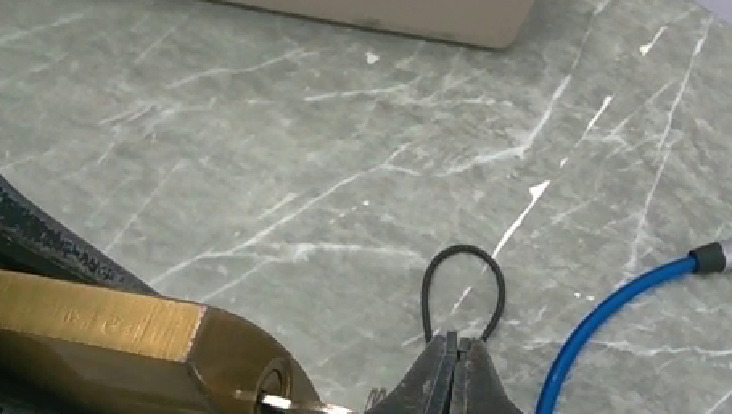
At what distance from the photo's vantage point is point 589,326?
1.607 ft

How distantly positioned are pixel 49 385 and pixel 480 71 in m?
0.528

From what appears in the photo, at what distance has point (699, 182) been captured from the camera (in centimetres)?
56.2

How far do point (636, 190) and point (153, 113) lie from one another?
383 mm

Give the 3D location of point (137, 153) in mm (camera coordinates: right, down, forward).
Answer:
(-162, -37, 547)

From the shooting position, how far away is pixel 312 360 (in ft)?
1.571

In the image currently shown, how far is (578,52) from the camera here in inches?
24.38

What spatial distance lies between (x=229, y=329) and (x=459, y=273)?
1.390 ft

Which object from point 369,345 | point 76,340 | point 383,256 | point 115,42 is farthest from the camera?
point 115,42

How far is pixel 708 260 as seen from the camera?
1.661 feet

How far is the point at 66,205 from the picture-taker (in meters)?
0.525

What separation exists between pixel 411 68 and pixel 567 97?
0.136 meters

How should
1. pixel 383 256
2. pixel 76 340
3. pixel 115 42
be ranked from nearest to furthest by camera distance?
pixel 76 340 → pixel 383 256 → pixel 115 42

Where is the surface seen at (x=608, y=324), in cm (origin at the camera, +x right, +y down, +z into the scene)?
(18.2, 8.8, 49.8)

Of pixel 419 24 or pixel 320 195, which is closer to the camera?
pixel 320 195

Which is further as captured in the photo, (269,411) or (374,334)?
(374,334)

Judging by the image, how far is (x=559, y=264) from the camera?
0.520m

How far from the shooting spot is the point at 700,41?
0.637 metres

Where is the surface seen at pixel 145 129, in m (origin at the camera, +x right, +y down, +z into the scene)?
(-0.159, -0.056, 0.557)

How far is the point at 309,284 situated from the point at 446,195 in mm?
126

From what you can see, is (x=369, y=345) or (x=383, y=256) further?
(x=383, y=256)

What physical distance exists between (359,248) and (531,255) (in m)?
0.130

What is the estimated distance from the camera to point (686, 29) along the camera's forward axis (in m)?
0.642
